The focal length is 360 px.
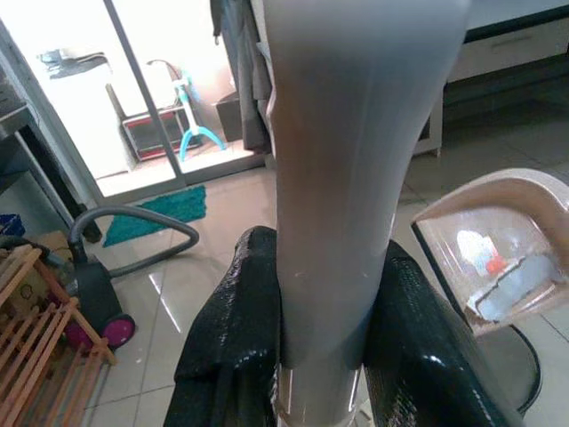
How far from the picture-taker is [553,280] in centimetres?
58.7

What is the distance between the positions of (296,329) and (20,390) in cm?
102.1

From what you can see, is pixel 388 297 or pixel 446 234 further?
pixel 446 234

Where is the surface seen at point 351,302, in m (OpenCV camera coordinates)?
(0.011, 0.016, 0.064)

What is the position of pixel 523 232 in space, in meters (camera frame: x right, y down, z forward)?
(0.420, 0.033, 0.641)

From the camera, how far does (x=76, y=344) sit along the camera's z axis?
1069 millimetres

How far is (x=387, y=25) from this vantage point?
0.051 meters

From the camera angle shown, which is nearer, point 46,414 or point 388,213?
point 388,213

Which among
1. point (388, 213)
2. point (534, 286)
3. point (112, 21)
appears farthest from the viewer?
point (112, 21)

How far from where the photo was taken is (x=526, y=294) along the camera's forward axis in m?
0.602

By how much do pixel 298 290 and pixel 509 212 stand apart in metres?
0.726

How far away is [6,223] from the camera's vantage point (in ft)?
3.632

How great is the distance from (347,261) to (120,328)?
1.205 m

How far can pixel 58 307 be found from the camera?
1.008 metres

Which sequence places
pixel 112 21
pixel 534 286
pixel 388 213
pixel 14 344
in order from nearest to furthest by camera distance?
pixel 388 213, pixel 534 286, pixel 14 344, pixel 112 21

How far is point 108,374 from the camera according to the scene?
1.029 m

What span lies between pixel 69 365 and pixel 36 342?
0.523 ft

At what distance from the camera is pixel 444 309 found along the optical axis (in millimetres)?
65

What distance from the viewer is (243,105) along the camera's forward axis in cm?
160.4

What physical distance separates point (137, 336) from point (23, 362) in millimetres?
289

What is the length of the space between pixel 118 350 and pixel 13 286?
0.381 metres

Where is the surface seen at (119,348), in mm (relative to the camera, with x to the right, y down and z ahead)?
(-511, 409, 1103)

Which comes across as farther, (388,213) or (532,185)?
(532,185)
